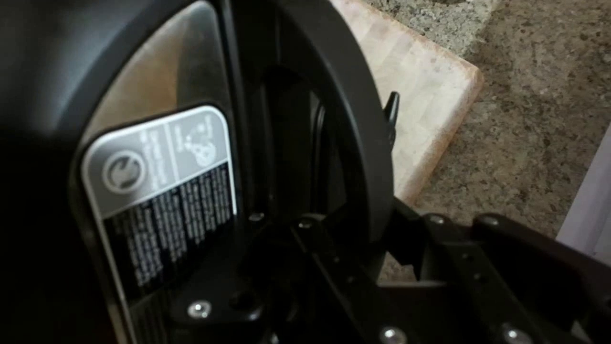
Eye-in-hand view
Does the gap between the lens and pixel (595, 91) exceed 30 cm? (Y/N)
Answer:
Y
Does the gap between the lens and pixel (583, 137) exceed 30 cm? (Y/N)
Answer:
Y
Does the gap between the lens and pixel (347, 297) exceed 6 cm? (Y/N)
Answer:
Y
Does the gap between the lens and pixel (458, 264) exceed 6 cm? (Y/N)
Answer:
Y
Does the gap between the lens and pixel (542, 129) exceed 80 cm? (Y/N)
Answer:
N
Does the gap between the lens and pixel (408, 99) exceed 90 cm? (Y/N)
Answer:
N
